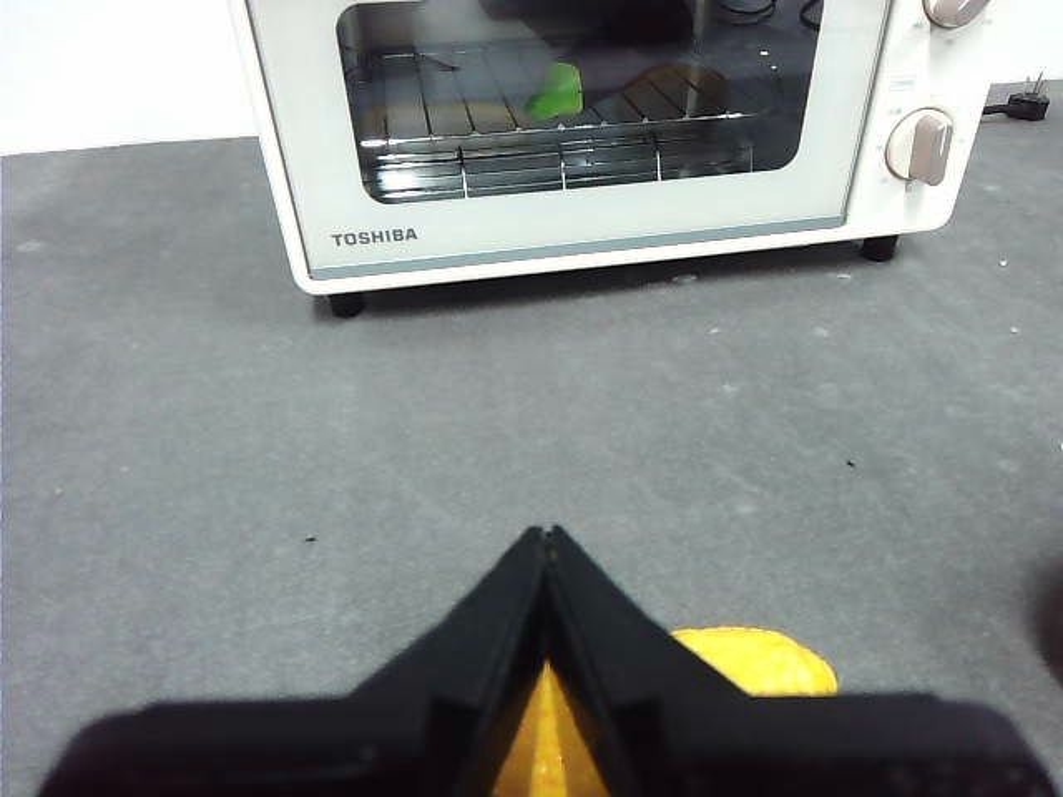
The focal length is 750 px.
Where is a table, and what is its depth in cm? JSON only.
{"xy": [749, 417], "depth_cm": 34.3}
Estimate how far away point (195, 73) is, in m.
0.670
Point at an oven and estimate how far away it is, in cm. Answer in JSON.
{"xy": [580, 233], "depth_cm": 40.0}
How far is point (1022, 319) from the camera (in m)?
0.405
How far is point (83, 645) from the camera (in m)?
0.255
